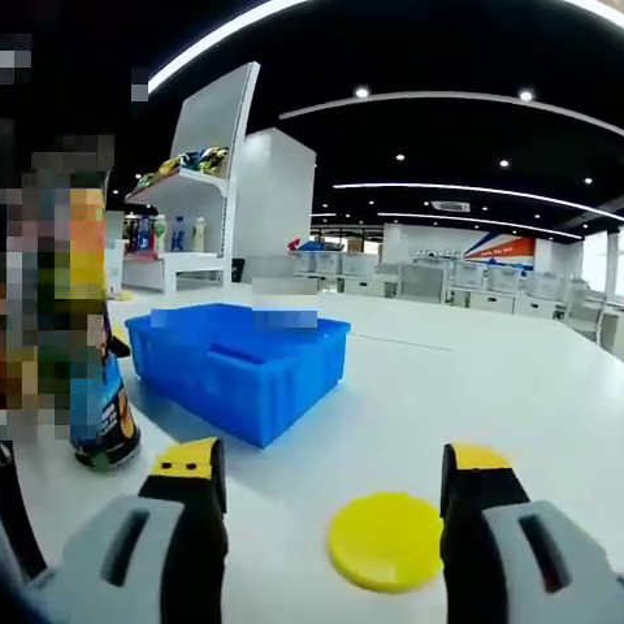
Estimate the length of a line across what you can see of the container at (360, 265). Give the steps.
Physical span ≈ 33.6 cm
Edge pixels: (342, 264), (376, 264)
Span in pixels = 376 - 342 = 34 px
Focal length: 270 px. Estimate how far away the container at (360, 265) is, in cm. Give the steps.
Depth = focal length · physical span / span in pixels = 270 · 33.6 / 34 = 266.8 cm
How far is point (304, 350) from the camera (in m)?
0.222
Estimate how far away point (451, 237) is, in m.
5.037
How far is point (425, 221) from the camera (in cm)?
519.0
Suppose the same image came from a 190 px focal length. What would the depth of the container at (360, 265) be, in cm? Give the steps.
Depth = focal length · physical span / span in pixels = 190 · 33.6 / 34 = 187.8 cm
